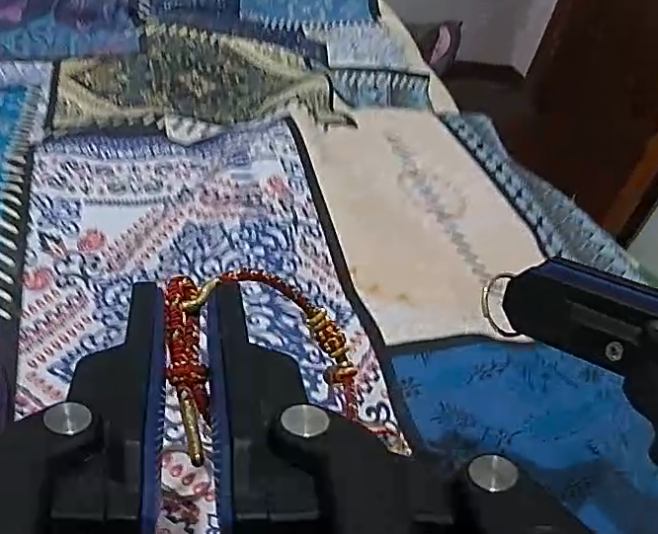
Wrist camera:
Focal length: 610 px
At what distance from the camera does the spot at (215, 264) appear? (in m) Round it. approximately 0.27 m
Checking: how far is the spot at (3, 353) from my camera right now? (in m) Round it. approximately 0.24 m
Roughly how far is the spot at (3, 353) from the spot at (416, 193) in the actual scene? (in m) Round it. approximately 0.28 m
Camera distance of the spot at (471, 384)? (in m) Round it. approximately 0.26 m
How far are the spot at (471, 384) and the spot at (639, 243) from each other? (in m) Round it. approximately 1.25 m
Distance between the spot at (400, 278) and the spot at (436, 32) please
(in m) Round it. approximately 1.53 m
